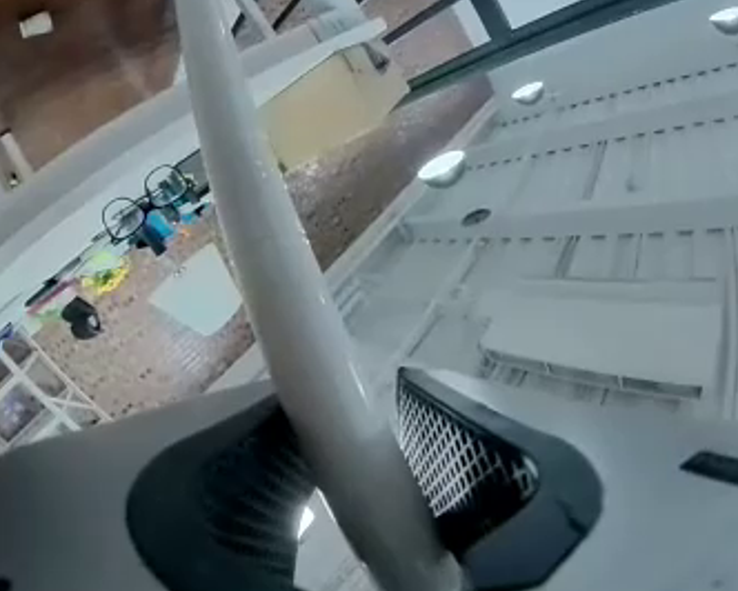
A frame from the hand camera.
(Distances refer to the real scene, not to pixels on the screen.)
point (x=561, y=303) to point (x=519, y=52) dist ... 6 feet
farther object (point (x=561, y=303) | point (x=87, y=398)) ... point (x=87, y=398)
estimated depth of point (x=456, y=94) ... 17 feet
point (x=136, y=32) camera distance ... 3 feet
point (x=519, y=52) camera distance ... 2 feet
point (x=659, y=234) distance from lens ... 8 feet
